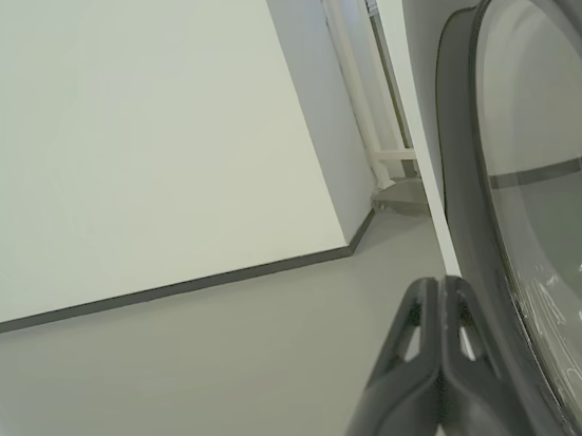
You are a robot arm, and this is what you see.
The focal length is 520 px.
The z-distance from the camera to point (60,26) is 5 feet.
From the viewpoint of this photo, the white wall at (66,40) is 5 feet away.
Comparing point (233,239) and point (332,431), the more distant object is point (233,239).
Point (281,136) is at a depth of 5 feet.
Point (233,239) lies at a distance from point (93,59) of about 2 feet.
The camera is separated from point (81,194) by 6 feet.
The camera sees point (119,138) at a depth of 5 feet.
